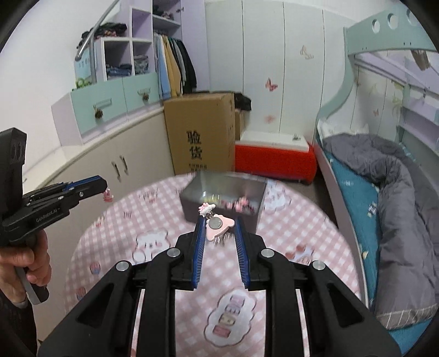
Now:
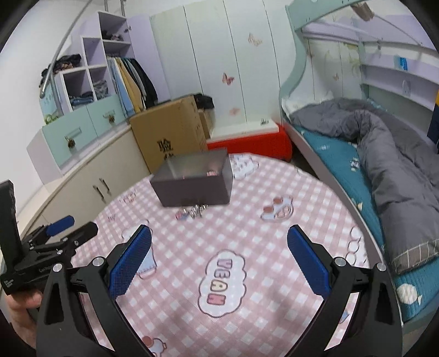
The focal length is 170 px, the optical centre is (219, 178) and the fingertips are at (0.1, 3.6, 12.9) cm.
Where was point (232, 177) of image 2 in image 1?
[262, 208]
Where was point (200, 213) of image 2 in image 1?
[223, 242]
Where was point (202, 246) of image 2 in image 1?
[219, 278]
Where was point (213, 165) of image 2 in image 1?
[247, 190]
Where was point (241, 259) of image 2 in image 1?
[253, 300]
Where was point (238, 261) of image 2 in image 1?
[250, 302]
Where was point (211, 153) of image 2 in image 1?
[247, 178]
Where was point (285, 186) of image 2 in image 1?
[310, 234]
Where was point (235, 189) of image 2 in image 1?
[262, 223]
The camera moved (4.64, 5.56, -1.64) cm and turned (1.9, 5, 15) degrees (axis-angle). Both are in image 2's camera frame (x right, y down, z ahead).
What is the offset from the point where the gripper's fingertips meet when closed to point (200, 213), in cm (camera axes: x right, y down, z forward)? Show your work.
Same point in image 1: (223, 242)
Lens distortion: small
Corrected for the turn = (223, 242) rotated by (-1.9, -5, -15) degrees = (226, 247)
Disparity in y = 247 - 213 = 34 px
Pixels from centre = 247 - 178 = 69 px
Depth = (focal length · move down - pixels from centre · move ahead) / disparity = (170 · 5.56 - 69 · (-1.64)) / 34 = (945.2 - (-113.16)) / 34 = 1058.36 / 34 = 31.1 cm
Right of the camera = (x - centre x) · depth / focal length = (200 - 219) · 31.1 / 170 = -3.5 cm
Down from the camera = (y - centre y) · depth / focal length = (213 - 178) · 31.1 / 170 = 6.4 cm
From the fingertips = (right, down, depth) - fingertips = (-3.5, 6.4, 31.1) - (0.1, 3.6, 12.9) = (-3.6, 2.8, 18.2) cm
Between the fingers? no
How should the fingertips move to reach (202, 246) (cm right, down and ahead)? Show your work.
Same point in image 1: (219, 278)
Lens distortion: too large to triangulate
Estimated depth ≈ 24.1 cm
Right of the camera ≈ -2.5 cm
Down from the camera ≈ 10.2 cm
From the fingertips = (right, down, depth) - fingertips = (-2.5, 10.2, 24.1) - (0.1, 3.6, 12.9) = (-2.6, 6.6, 11.2) cm
Between the fingers? no
